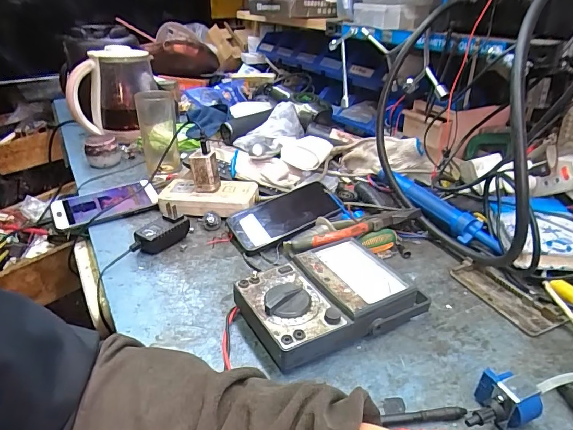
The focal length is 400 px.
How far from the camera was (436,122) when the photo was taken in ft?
2.373

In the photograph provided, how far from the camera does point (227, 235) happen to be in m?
0.594

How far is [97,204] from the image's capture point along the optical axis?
0.642 m

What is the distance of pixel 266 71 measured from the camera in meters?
1.240

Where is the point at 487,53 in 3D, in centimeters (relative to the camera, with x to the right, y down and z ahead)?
(27.1, -21.8, 54.4)

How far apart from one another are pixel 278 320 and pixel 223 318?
0.083m

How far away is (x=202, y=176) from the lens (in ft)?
2.050

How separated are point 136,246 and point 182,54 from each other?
2.681 ft

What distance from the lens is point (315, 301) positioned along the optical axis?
1.355ft

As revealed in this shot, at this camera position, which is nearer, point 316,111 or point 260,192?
point 260,192

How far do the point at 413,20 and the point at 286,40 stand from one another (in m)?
0.488

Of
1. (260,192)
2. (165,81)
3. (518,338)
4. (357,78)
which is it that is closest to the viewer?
(518,338)

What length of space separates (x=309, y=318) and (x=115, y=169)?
0.575 metres

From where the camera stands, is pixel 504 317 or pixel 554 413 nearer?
pixel 554 413

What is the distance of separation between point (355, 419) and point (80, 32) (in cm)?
105.3

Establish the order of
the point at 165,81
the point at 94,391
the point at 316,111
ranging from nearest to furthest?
1. the point at 94,391
2. the point at 316,111
3. the point at 165,81

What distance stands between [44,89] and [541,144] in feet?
4.778

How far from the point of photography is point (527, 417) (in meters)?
0.317

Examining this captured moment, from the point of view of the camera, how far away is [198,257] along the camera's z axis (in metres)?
0.546

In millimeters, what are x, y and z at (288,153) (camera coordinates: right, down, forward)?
(3, -108, 708)

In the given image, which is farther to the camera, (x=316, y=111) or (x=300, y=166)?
(x=316, y=111)

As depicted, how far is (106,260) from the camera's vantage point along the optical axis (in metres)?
0.538

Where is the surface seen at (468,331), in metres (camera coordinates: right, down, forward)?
(0.195, 0.124, 0.433)
